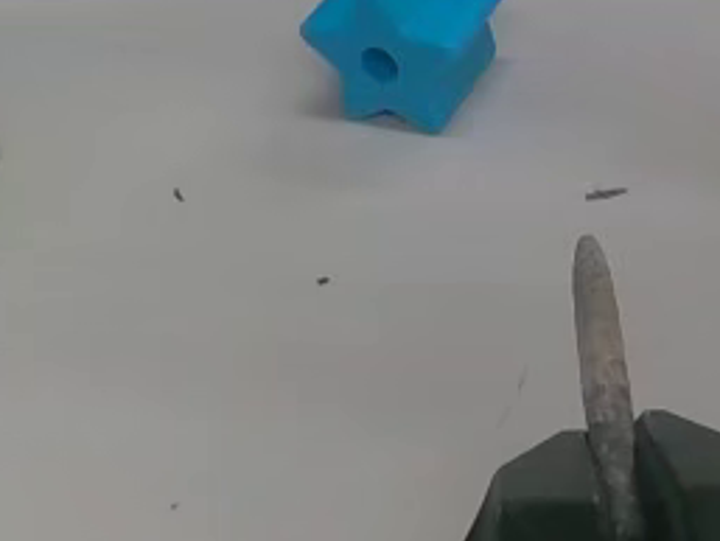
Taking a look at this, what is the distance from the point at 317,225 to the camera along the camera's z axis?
0.198m

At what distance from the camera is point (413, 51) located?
199mm

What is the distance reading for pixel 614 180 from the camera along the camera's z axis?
0.635 ft

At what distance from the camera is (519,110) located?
0.213m

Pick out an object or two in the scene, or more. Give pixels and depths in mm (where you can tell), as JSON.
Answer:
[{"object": "blue block", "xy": [402, 21], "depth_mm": 199}, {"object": "lace", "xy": [595, 348]}]

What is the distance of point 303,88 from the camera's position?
0.752 feet

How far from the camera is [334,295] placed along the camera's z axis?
0.603ft

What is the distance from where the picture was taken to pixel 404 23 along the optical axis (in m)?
0.199

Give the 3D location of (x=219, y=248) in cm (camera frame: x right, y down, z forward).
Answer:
(-2.4, -0.4, 19.8)

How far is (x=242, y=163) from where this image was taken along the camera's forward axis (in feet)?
0.706
